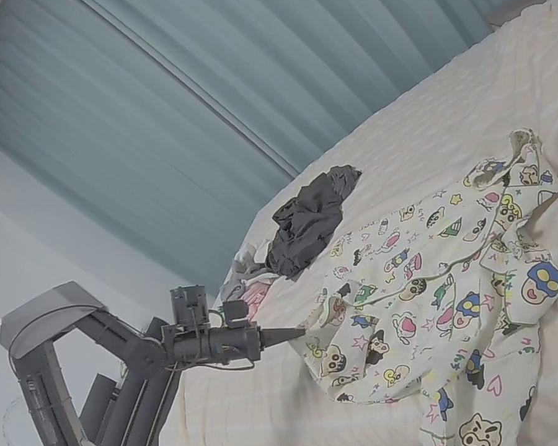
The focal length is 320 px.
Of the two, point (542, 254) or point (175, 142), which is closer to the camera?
point (542, 254)

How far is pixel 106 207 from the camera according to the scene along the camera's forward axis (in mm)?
2782

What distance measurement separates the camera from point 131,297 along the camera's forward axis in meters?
2.73

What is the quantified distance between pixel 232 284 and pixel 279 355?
394 millimetres

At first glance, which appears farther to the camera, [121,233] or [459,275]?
[121,233]

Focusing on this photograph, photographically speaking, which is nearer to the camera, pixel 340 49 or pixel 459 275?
pixel 459 275

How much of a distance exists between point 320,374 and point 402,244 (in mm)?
284

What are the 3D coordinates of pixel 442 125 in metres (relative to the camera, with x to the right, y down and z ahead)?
(0.419, -0.288, 0.813)

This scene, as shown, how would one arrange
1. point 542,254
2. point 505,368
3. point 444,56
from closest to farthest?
point 505,368 < point 542,254 < point 444,56

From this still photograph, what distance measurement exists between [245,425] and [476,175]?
0.68 m

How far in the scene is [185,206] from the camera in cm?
256.5

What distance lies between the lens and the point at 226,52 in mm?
1805

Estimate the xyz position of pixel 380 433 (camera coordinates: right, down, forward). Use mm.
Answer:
(120, 270, 342)

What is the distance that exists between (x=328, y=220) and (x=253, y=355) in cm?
52.9

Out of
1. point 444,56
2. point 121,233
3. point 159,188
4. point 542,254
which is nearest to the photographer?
point 542,254

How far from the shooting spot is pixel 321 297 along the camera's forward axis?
0.68 metres

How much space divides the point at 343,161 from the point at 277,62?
0.80 meters

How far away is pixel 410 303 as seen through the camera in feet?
1.44

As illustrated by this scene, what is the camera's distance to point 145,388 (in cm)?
233.6

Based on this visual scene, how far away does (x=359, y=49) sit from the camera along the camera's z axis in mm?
1599

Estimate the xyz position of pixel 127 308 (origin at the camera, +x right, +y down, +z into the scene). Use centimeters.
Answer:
(-135.0, 65.4, 277.8)

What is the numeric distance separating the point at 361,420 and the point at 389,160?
2.477 feet

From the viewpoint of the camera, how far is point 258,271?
1034mm
